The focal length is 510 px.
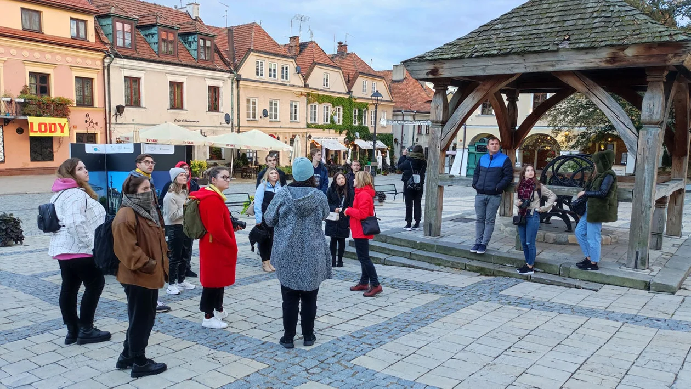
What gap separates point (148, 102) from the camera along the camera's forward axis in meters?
26.8

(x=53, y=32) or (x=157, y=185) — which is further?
(x=53, y=32)

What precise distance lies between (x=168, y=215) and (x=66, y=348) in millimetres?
2057

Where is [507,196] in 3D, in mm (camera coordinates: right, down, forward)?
(3552, 36, 11273)

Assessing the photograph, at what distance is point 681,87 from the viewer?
325 inches

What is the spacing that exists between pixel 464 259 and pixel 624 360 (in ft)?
11.9

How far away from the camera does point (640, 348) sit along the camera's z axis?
184 inches

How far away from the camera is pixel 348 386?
13.0 ft

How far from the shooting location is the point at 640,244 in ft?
22.6

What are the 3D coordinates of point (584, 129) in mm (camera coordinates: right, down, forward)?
(12821, -3474, 27516)

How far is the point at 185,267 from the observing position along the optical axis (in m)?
6.66

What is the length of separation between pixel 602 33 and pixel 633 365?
4659 mm

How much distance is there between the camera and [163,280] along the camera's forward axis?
4.31m

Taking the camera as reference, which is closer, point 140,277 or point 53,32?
point 140,277

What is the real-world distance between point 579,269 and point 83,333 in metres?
6.08

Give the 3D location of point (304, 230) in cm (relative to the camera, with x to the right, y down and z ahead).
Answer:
(-37, 32, 461)

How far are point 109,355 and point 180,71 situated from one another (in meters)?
26.1

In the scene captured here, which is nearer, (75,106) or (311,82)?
(75,106)

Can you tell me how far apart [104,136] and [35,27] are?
18.2 feet

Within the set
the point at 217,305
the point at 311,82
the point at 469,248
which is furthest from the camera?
the point at 311,82

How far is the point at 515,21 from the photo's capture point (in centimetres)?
833

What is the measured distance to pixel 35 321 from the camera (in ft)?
17.9

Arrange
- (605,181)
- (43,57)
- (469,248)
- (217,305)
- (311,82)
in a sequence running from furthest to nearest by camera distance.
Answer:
(311,82)
(43,57)
(469,248)
(605,181)
(217,305)
